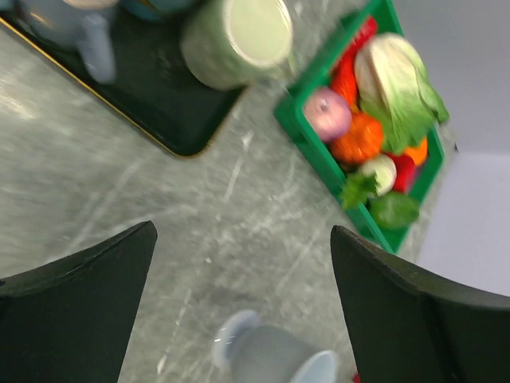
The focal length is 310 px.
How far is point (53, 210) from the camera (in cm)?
28.8
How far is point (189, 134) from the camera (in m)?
0.352
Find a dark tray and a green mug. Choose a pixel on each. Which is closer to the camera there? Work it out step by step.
Dark tray: at (154, 92), depth ≈ 32.2 cm
Green mug: at (236, 41), depth ≈ 26.6 cm
Compare the depths: 26.6 < 32.2
Answer: green mug
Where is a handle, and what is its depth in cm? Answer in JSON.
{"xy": [96, 51], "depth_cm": 23.1}
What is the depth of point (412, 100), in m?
0.443
